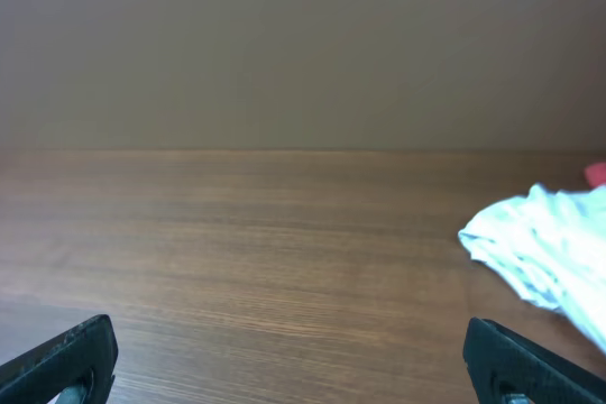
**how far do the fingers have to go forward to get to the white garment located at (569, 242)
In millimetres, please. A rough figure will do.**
Roughly 242 mm.

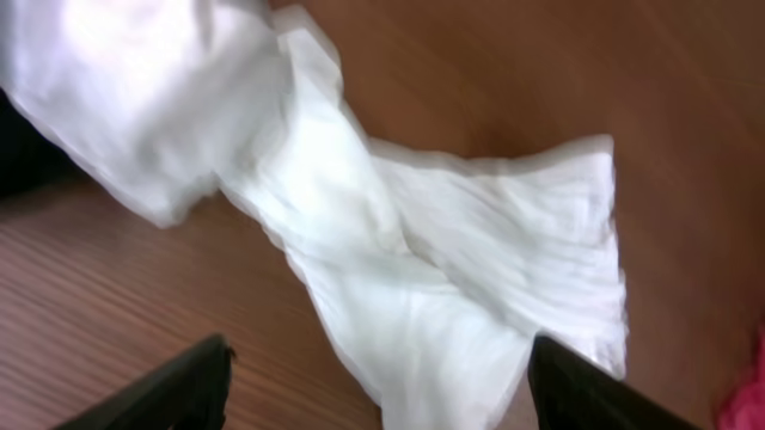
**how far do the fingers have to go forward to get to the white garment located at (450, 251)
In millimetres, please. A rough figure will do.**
Roughly 201 mm.

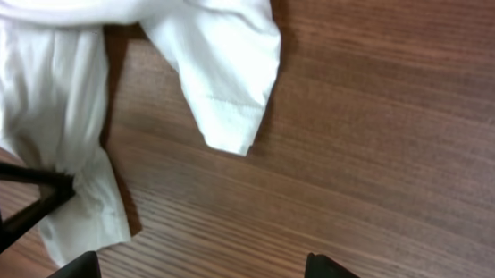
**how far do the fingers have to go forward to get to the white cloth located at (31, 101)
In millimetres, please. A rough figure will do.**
Roughly 141 mm.

